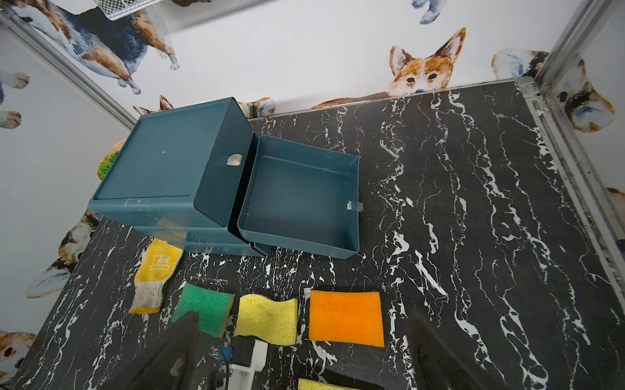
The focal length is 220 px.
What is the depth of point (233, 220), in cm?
34.5
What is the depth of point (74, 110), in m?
0.655
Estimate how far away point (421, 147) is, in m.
0.468
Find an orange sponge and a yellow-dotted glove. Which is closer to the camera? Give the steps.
Orange sponge: at (346, 314), depth ≈ 34.9 cm
Yellow-dotted glove: at (159, 263), depth ≈ 51.2 cm
Depths: 34.9 < 51.2
Closer to the camera: orange sponge
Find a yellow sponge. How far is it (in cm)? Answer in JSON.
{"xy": [268, 318], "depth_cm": 37.9}
